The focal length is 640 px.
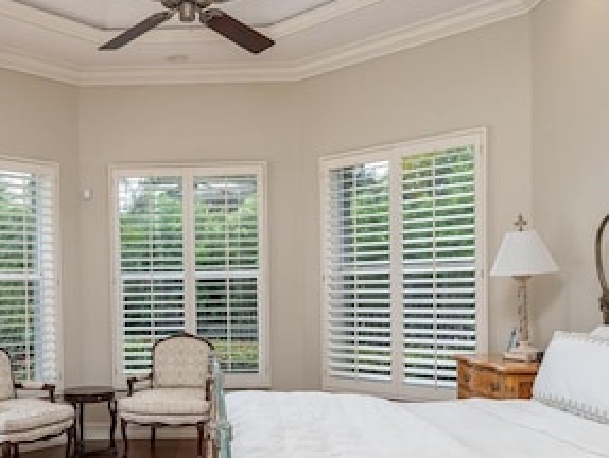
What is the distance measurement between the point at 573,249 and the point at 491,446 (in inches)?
86.8

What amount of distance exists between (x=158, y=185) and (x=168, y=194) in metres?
0.12

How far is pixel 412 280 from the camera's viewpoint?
5.14 m

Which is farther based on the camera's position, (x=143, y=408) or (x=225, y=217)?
(x=225, y=217)

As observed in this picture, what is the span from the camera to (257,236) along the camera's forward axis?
5.59 metres

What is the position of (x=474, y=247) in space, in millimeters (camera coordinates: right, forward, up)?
(1162, 4927, -156)

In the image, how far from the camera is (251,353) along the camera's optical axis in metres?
5.51

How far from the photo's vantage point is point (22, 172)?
4995 mm

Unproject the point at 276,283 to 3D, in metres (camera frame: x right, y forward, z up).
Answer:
(-0.27, 5.59, -0.48)

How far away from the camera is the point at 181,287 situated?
5.50 meters

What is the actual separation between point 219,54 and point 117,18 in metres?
0.88

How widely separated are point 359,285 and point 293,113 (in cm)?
159

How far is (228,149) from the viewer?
563cm

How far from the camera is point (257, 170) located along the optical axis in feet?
18.4

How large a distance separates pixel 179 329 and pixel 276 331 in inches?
33.5

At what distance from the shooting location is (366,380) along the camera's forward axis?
5207 millimetres

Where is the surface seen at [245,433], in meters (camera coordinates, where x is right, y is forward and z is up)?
(-0.23, 2.38, -0.78)

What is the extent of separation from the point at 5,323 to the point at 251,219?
2.25 metres

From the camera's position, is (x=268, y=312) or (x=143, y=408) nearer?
(x=143, y=408)

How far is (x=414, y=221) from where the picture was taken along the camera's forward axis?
518 cm

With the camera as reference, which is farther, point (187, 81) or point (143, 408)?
point (187, 81)
